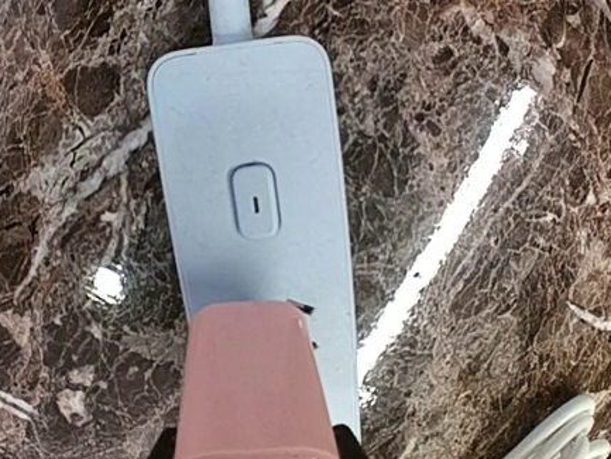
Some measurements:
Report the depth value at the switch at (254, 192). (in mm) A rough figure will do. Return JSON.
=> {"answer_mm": 114}
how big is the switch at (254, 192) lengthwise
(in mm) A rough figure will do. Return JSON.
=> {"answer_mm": 18}
